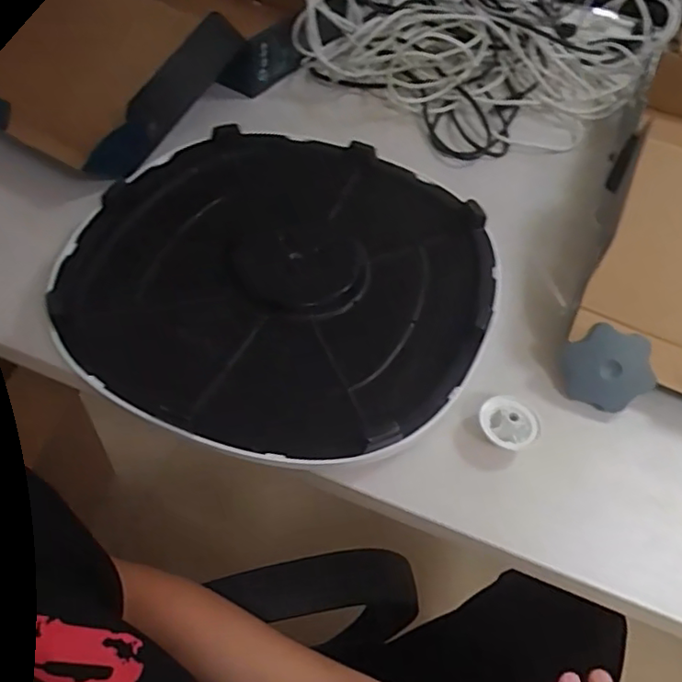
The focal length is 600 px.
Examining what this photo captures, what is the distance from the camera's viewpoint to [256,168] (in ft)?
2.242

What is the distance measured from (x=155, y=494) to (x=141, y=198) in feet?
2.607

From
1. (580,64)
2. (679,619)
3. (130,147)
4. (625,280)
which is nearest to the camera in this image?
(679,619)

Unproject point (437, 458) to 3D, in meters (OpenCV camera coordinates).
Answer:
(0.078, 0.095, 0.487)

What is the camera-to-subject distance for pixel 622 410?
53.4 cm

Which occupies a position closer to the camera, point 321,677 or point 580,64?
point 321,677

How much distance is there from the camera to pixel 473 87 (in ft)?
2.709

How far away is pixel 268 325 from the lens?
1.823ft

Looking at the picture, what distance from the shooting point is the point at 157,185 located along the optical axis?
64.9 centimetres

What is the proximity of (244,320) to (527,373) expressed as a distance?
0.265 metres

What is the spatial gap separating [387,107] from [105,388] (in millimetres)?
569

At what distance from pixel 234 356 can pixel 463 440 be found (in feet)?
0.689

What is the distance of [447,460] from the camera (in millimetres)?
491

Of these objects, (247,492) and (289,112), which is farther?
(247,492)

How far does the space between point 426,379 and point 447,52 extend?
54.8 centimetres

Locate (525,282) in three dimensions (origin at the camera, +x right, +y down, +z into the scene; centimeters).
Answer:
(19.4, -6.1, 63.3)

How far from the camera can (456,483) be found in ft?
1.576

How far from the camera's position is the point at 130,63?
860 mm

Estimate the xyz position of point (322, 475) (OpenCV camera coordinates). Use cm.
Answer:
(-1.5, 10.6, 47.5)

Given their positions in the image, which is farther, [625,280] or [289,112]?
[289,112]

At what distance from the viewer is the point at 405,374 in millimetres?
510

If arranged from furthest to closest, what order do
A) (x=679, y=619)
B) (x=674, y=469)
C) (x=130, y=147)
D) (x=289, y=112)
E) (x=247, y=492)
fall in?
(x=247, y=492) > (x=289, y=112) > (x=130, y=147) > (x=674, y=469) > (x=679, y=619)

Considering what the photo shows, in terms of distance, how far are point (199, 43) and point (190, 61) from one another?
0.155 feet
